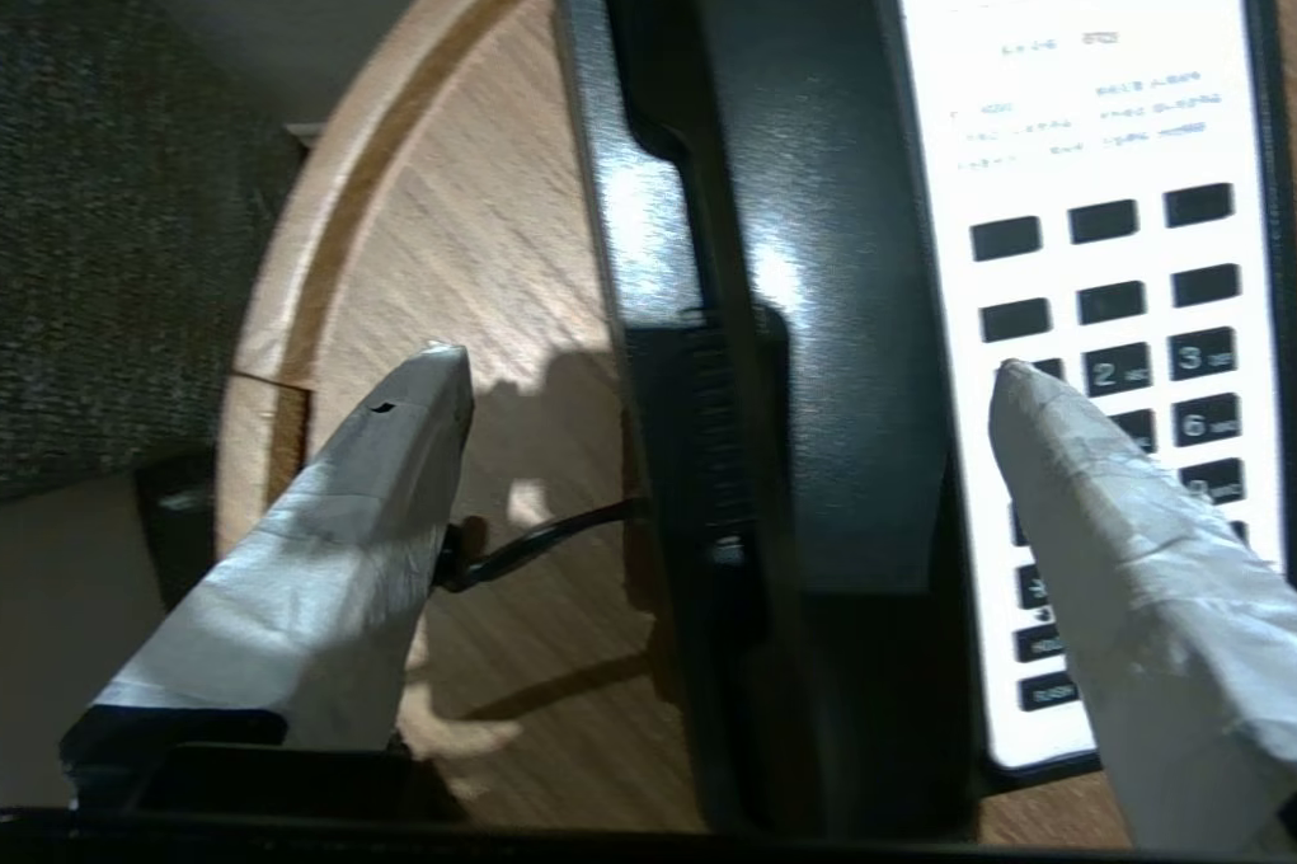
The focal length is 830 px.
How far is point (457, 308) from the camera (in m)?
0.221
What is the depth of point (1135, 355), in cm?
17.6
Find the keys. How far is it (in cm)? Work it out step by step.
Position in the image: (1206, 357)
Endpoints: (1171, 359), (1233, 348)
Apparent span = sqrt((1233 - 1171)^2 + (359 - 348)^2) = 63 px
True span: about 1.4 cm
Depth = focal length * true span / apparent span = 830 * 1.4 / 63 = 18.4 cm
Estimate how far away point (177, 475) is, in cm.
49.1
